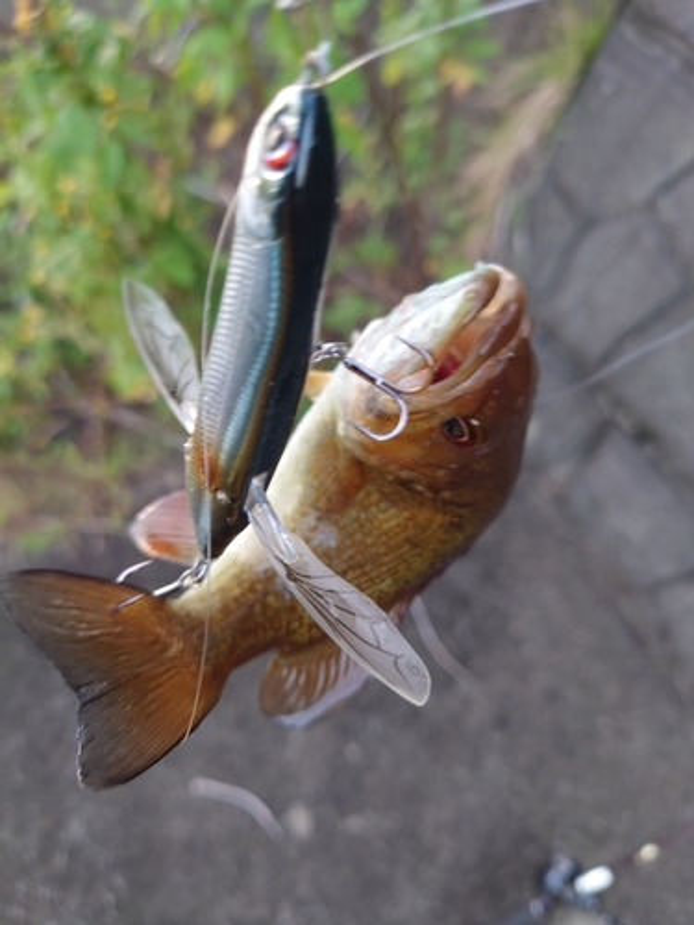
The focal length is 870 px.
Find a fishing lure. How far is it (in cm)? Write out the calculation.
Position in the image: (250, 315)
Endpoints: (202, 552), (306, 78)
Size in pixels = √((306 − 202)² + (552 − 78)²) = 485 px
Real size ≈ 9.8 cm
Depth = focal length × real size ÷ size in pixels = 870 × 9.8 ÷ 485 = 17.6 cm
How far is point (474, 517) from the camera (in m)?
0.24
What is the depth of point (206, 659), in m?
0.24
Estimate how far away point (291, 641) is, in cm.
25.7
